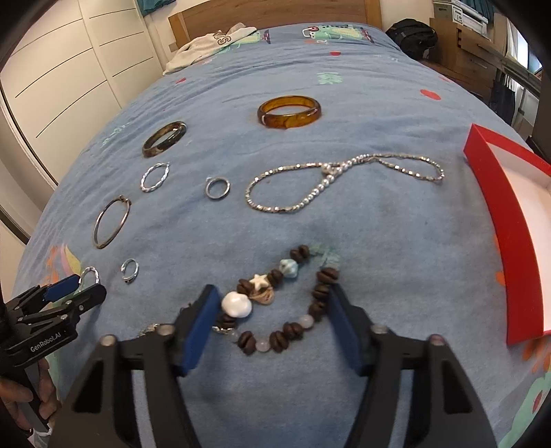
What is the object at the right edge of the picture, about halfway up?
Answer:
It is a box or tray with red sides and a white inside.
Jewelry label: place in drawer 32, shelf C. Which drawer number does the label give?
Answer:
The label gives drawer 32.
Checking: how far is the point seen at (x=237, y=305) from my camera right now in metres? Just the number.
Answer:
0.110
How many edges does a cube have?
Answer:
A cube has 12 edges.
Need depth of point (x=295, y=406) from the camera. Use metres. Just the number.
Answer:
0.079
Need the closer of point (x=203, y=62) and point (x=122, y=275) to the camera.
Answer:
point (x=122, y=275)
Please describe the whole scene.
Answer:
Several rings, bangles and strings of beads are spread out on a blue-grey cloth, with a red-sided box or tray at the right. Two black gripper fingers reach in from the bottom near a string of dark brown beads, and a hand with another black device is at the left edge. Furniture and a dark bag are visible in the background.
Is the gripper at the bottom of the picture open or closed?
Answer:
The gripper is open, with a gap between its two black fingers.
